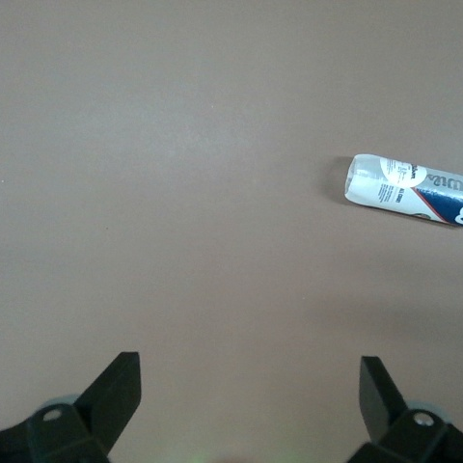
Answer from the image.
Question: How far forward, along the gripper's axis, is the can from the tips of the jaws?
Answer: 37.7 cm

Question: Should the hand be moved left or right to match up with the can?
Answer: Right

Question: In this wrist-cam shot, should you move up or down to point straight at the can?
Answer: Up

